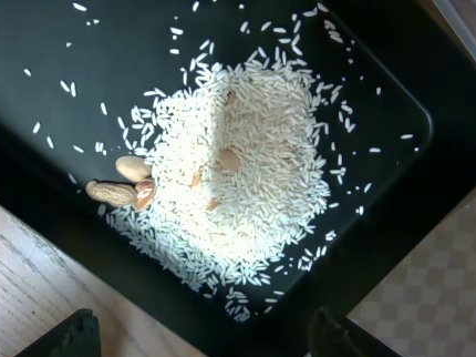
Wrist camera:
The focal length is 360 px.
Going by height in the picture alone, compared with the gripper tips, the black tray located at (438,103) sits higher.
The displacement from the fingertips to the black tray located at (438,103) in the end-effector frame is 12.7 cm to the right, 3.5 cm up and 12.3 cm forward.
